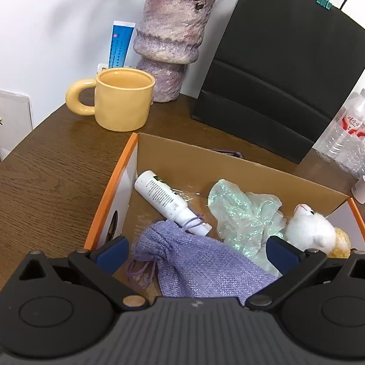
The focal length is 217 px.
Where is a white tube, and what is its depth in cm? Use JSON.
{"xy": [165, 199], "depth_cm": 22.8}
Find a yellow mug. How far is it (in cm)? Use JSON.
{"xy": [121, 100], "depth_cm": 28.2}
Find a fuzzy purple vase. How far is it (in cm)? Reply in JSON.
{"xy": [170, 39], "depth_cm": 31.0}
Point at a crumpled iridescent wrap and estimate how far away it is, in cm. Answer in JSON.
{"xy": [243, 216], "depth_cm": 22.4}
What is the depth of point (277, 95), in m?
0.35
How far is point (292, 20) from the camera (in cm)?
25.3
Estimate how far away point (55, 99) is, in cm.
54.7
